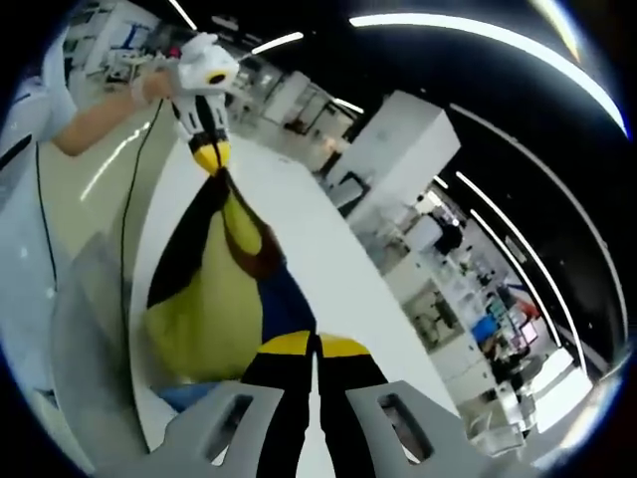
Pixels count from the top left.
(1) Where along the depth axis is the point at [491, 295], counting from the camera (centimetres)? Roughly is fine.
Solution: 429
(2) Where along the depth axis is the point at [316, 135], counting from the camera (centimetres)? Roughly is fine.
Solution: 743
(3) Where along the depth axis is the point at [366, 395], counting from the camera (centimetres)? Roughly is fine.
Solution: 5
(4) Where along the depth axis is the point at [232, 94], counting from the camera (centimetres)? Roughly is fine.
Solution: 457
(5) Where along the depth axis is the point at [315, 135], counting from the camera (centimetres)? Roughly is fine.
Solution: 743
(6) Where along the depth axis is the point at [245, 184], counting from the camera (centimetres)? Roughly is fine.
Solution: 103
